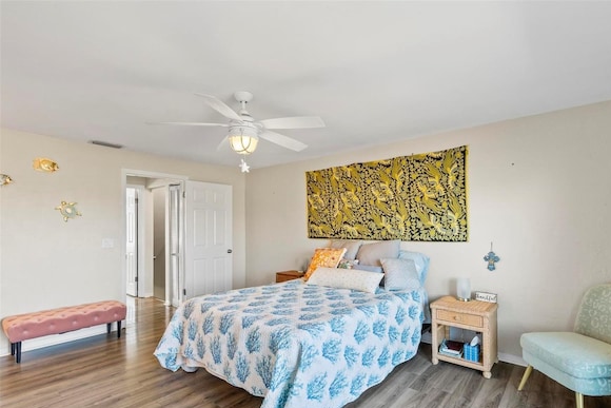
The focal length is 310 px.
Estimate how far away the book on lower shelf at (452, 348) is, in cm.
305.2
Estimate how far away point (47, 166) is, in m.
3.59
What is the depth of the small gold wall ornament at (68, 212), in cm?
377.3
